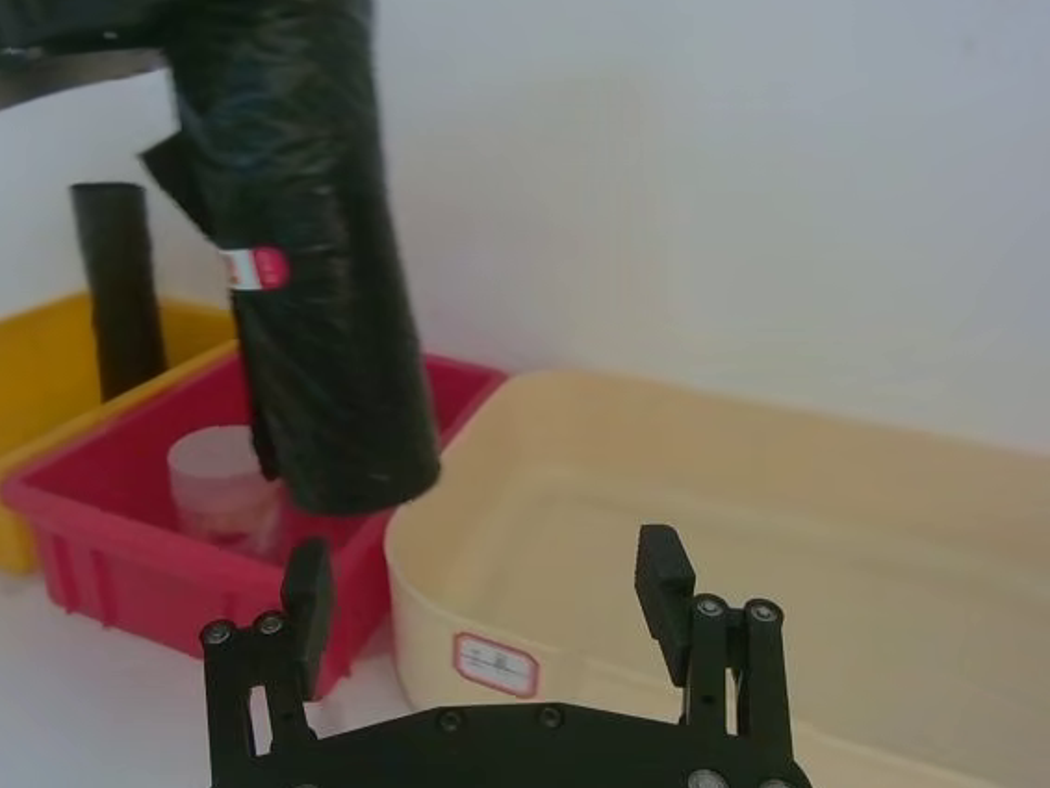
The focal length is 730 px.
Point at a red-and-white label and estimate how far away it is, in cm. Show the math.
Location: (486, 662)
Edge pixels: (454, 652), (539, 680)
Size in pixels = √((539 − 454)² + (680 − 652)²) = 89 px
Actual size ≈ 3.2 cm
Distance = focal length × actual size ÷ size in pixels = 730 × 3.2 ÷ 89 = 26.2 cm
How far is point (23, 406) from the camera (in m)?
0.53
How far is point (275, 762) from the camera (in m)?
0.11
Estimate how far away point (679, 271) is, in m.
0.43
